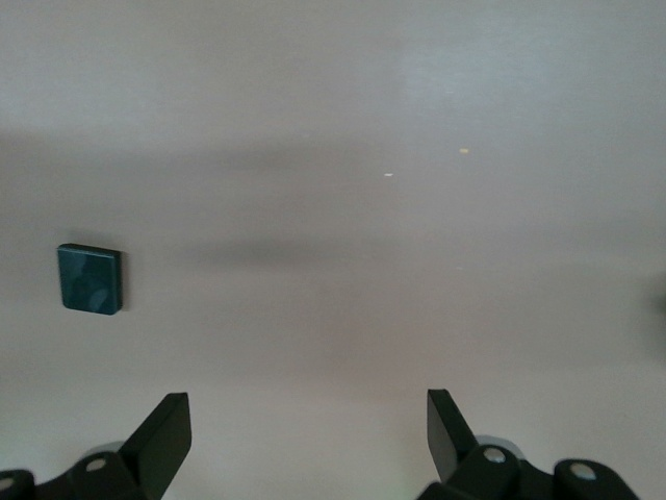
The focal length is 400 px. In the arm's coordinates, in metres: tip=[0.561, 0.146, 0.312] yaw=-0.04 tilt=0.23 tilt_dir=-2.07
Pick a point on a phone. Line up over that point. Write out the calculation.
Phone: at (91, 278)
Going straight down, the gripper lands at: (350, 219)
Error right in the image ≈ -0.318 m
Error up in the image ≈ -0.074 m
Image right, in the arm's axes = (cos(yaw), sin(yaw)) = (cos(-0.04), sin(-0.04)) = (0.999, -0.040)
Image up, in the arm's axes = (-sin(yaw), cos(yaw)) = (0.040, 0.999)
Move = error right × image right + error up × image up = -0.318 × (0.999, -0.040) + (-0.074) × (0.040, 0.999) = (-0.321, -0.061) m
Target = tip + move = (0.561, 0.146) + (-0.321, -0.061) = (0.240, 0.085) m
Distance to move = √((-0.321)² + (-0.061)²) = 0.327 m
Already lined up (within 0.02 m)? 0.327 ≥ 0.02, so no
